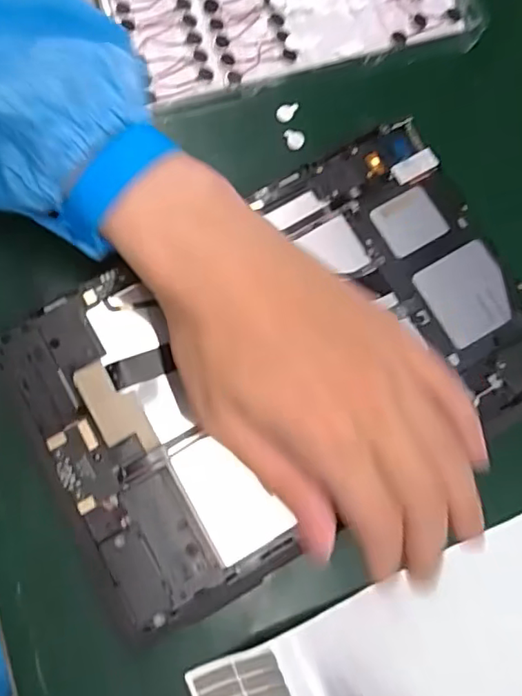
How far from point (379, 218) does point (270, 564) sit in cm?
17.2

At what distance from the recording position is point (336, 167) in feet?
0.918

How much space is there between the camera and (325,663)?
292 mm

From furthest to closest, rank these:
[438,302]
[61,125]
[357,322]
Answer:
1. [438,302]
2. [357,322]
3. [61,125]

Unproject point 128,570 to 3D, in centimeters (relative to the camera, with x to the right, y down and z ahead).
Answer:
(-6.0, 9.3, 24.6)

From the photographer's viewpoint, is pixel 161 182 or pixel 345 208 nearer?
pixel 161 182

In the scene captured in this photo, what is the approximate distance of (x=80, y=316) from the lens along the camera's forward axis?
0.249m

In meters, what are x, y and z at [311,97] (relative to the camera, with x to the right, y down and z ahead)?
(0.028, -0.146, 0.306)

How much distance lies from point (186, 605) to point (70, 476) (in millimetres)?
74

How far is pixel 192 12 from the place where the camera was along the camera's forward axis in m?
0.291

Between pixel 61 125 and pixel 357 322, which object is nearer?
pixel 61 125

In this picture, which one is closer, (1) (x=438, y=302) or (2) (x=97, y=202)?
(2) (x=97, y=202)

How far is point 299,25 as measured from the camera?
304mm

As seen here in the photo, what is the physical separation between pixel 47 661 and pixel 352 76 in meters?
0.342

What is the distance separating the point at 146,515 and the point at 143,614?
39 mm

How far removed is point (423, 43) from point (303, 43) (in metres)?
0.071

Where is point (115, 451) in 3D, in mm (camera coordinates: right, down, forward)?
(-68, 45, 250)

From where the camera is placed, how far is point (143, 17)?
28.5 centimetres

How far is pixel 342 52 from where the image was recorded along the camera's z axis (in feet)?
1.010

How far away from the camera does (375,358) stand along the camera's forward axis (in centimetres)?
21.1

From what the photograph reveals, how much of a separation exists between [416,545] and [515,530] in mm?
107

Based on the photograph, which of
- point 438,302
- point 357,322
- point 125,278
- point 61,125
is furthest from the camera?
point 438,302

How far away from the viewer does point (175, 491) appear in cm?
25.4
